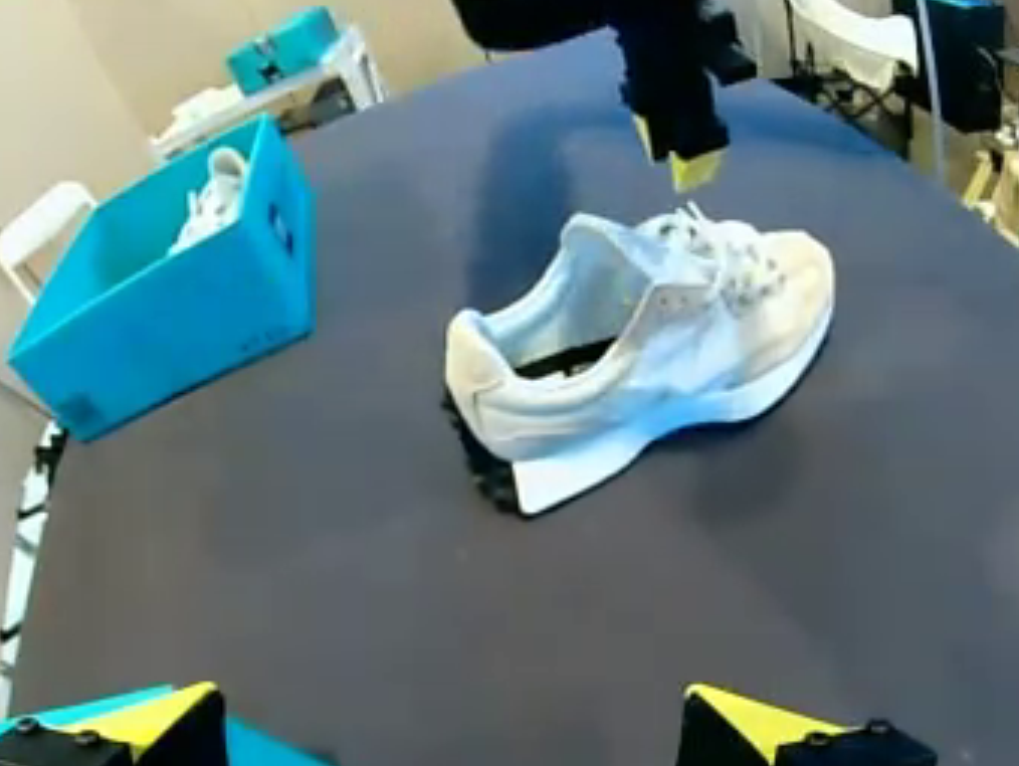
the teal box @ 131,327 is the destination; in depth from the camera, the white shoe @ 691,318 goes farther
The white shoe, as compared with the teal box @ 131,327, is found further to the right in the image.
